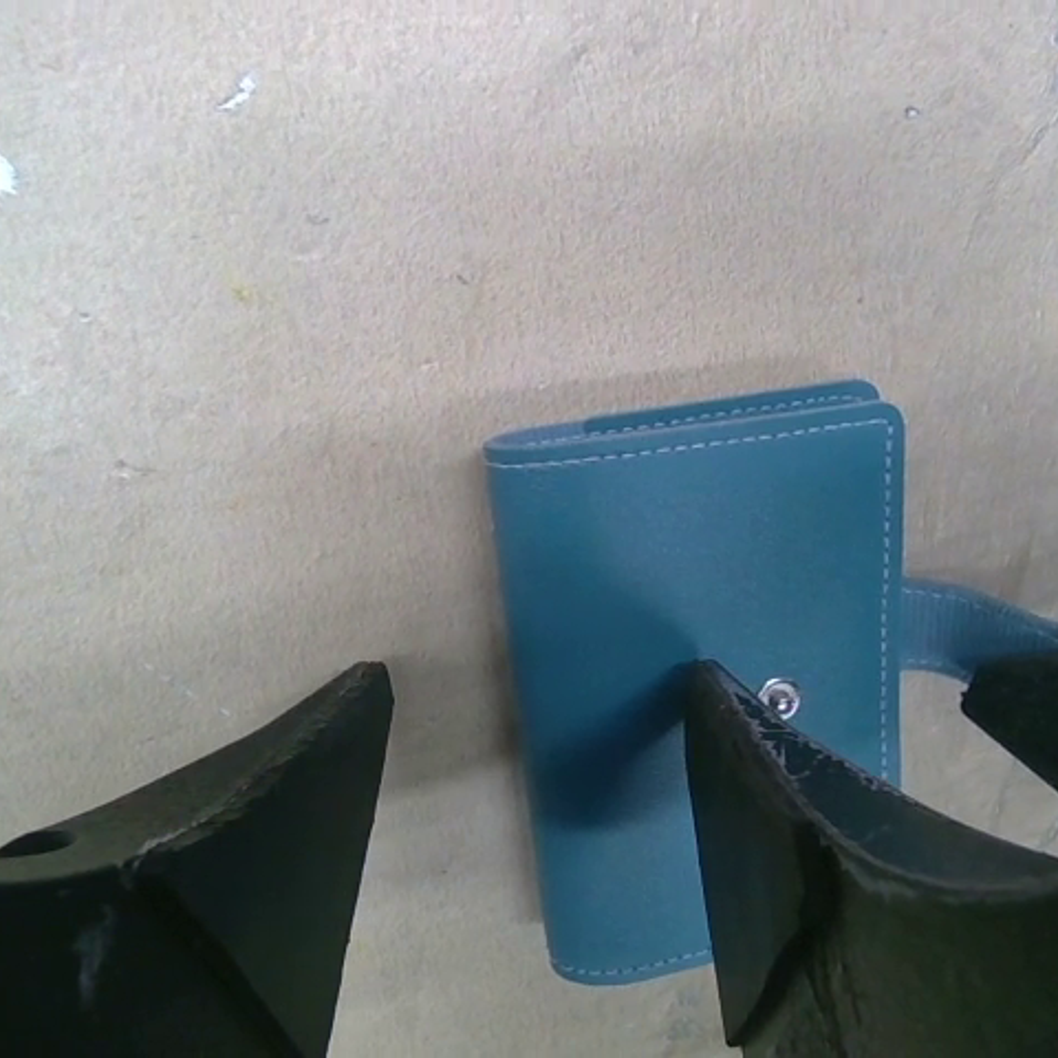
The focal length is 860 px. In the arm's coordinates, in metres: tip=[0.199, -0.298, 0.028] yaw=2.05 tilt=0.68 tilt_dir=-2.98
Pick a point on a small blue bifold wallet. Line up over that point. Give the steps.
Small blue bifold wallet: at (726, 530)
Spot straight below the gripper: (534, 680)
Offset right in the picture ≈ 0.032 m
Offset up in the picture ≈ 0.026 m
Picture right, in the arm's axes = (cos(yaw), sin(yaw)) = (cos(2.05), sin(2.05)) = (-0.461, 0.887)
Picture up, in the arm's axes = (-sin(yaw), cos(yaw)) = (-0.887, -0.461)
Move = offset right × picture right + offset up × picture up = 0.032 × (-0.461, 0.887) + 0.026 × (-0.887, -0.461) = (-0.038, 0.016) m
Target = tip + move = (0.199, -0.298) + (-0.038, 0.016) = (0.161, -0.282) m
Length of the move = √((-0.038)² + 0.016²) = 0.041 m
Lined up before moving (within 0.02 m)? 0.041 ≥ 0.02, so no
